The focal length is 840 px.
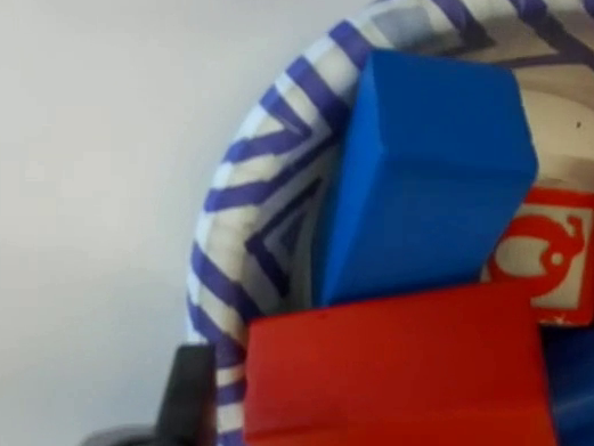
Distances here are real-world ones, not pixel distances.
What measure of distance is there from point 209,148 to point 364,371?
71mm

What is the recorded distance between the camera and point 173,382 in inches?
5.40

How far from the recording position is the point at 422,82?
168 millimetres

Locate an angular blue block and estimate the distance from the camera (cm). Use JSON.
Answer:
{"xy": [436, 171], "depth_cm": 16.0}

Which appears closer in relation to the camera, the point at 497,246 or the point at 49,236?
the point at 497,246

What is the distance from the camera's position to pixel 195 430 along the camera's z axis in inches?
4.89

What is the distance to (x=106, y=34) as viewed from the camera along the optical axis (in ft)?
0.66

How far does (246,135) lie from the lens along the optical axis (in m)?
0.17

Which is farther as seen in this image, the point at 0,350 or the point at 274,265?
the point at 0,350

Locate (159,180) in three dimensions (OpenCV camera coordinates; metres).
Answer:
(-0.034, -0.010, 0.208)

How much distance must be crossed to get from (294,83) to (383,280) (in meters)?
0.04

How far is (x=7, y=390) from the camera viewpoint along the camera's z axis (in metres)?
0.22

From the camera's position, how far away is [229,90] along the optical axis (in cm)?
20.5

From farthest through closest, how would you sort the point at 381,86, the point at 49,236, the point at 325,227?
1. the point at 49,236
2. the point at 325,227
3. the point at 381,86

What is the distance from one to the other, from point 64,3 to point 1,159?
1.59 inches

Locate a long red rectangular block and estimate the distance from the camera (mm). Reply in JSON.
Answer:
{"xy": [393, 383], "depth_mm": 166}

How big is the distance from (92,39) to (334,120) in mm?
66

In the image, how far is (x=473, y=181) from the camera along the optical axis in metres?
0.16

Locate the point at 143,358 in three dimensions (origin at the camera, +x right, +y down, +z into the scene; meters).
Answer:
(-0.040, 0.036, 0.216)
